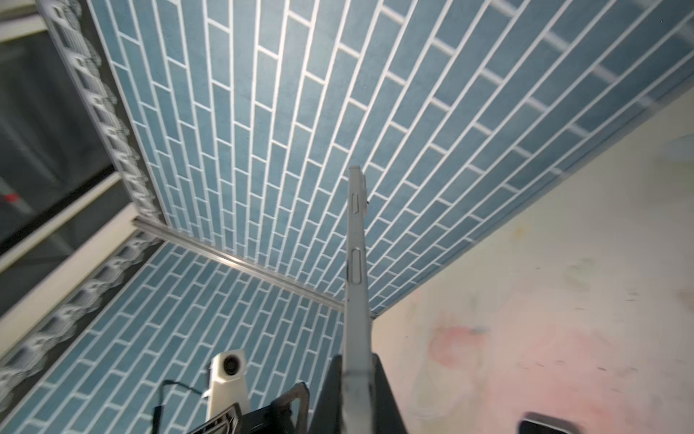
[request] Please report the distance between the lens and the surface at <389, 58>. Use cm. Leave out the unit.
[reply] 37.0
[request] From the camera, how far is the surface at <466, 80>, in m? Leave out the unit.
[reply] 0.366
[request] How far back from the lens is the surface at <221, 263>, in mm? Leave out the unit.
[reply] 916
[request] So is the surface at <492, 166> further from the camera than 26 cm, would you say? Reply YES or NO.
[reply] YES
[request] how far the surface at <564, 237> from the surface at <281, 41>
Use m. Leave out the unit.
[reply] 0.511
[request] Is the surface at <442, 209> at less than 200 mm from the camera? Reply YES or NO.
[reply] NO
